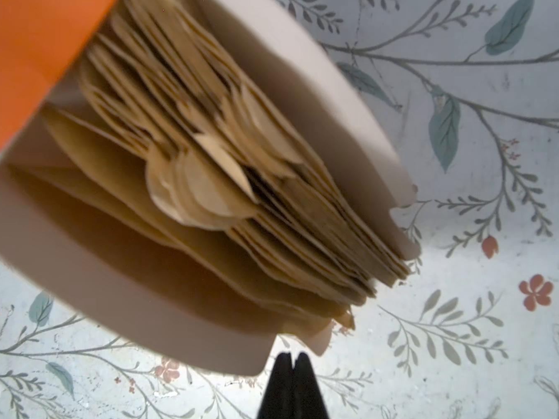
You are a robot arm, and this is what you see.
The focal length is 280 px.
> Distance from the surface at (134, 77) to the surface at (333, 214)? No need to be exact. Use a full sentence.
Measured point to point, the surface at (333, 214) and the surface at (134, 77) are 5 cm apart.
> distance from the surface at (458, 203) to the surface at (542, 48)? No need to be exact. Use a full sentence.
The straight-line distance between the surface at (458, 203) and the surface at (542, 48) is 8 cm.
> How far is the surface at (542, 48) from me, looking through this camera? No need to be exact. Use a full sentence.
The camera sees the surface at (542, 48) at a depth of 13 cm.
> Pick the farther one: the surface at (443, 191) or the surface at (134, 77). Use a full sentence.
Of the two, the surface at (443, 191) and the surface at (134, 77), the farther is the surface at (443, 191).
> Tell me the distance from the viewpoint to the surface at (333, 214). No need to be exact. Use a full sentence.
In this image, the depth of the surface at (333, 214) is roughly 7 cm.
> What distance is the surface at (352, 410) from the camera at? No need to be exact. Use a full sentence.
From where the picture was taken, the surface at (352, 410) is about 16 cm away.
